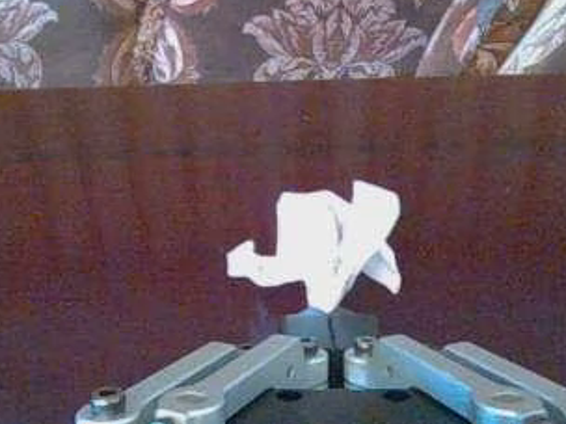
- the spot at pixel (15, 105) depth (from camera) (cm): 37.1
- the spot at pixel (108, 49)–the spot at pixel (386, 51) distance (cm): 49.7
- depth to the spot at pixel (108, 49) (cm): 130.3
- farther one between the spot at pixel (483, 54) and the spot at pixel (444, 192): spot at pixel (483, 54)
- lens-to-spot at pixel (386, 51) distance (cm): 123.4
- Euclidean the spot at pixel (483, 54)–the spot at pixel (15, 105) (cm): 70.9
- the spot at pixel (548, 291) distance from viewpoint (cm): 24.5
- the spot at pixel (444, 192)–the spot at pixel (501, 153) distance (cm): 4.3
